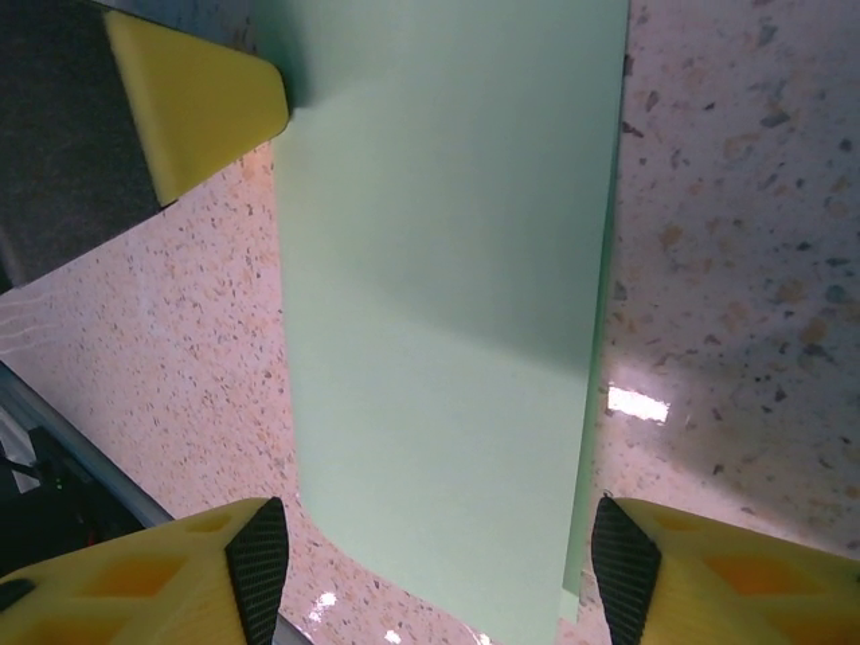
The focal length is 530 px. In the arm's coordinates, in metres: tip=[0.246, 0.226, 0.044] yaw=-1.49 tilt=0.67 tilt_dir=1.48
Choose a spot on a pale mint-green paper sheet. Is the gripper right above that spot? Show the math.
Pale mint-green paper sheet: pixel (444, 153)
Spot straight below the gripper: (540, 431)
Offset right in the picture: about -0.026 m
Offset up in the picture: about 0.060 m
Picture right, in the arm's axes = (cos(yaw), sin(yaw)) = (cos(-1.49), sin(-1.49)) = (0.081, -0.997)
Picture up, in the arm's axes = (-sin(yaw), cos(yaw)) = (0.997, 0.081)
Move = offset right * picture right + offset up * picture up = -0.026 * (0.081, -0.997) + 0.060 * (0.997, 0.081) = (0.058, 0.031) m
New position = tip + move = (0.246, 0.226) + (0.058, 0.031) = (0.304, 0.257) m
Distance to move = sqrt(0.058^2 + 0.031^2) = 0.066 m
Lined up (within 0.02 m)? 0.066 >= 0.02, so no
